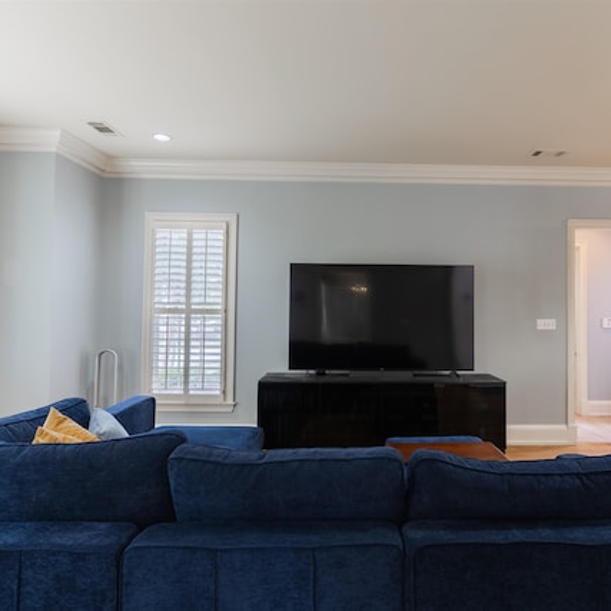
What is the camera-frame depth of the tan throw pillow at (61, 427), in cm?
178.3
